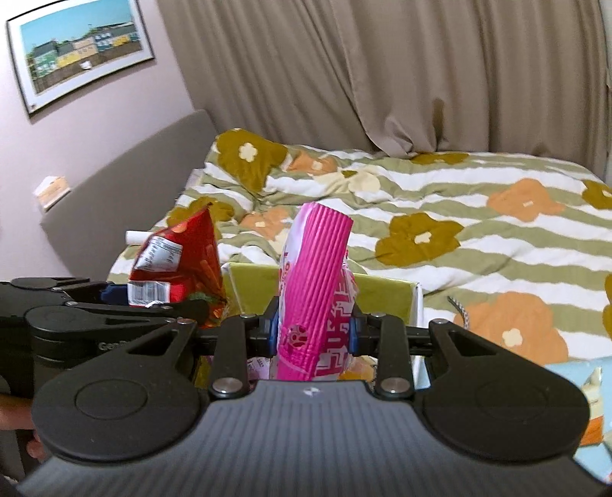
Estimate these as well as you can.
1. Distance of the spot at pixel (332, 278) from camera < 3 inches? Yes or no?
no
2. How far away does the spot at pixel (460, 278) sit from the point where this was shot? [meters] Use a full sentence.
The spot at pixel (460, 278) has a depth from the camera of 0.595 meters.
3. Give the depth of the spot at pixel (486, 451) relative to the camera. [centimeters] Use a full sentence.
Seen from the camera, the spot at pixel (486, 451) lies at a depth of 3.2 centimeters.
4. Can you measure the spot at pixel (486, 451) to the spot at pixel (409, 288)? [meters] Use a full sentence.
The estimated distance from the spot at pixel (409, 288) to the spot at pixel (486, 451) is 0.257 meters.
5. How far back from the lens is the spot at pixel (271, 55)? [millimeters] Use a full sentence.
The estimated depth of the spot at pixel (271, 55) from the camera is 1159 millimeters.
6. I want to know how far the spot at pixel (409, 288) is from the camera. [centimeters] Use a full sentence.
The estimated depth of the spot at pixel (409, 288) from the camera is 27.8 centimeters.
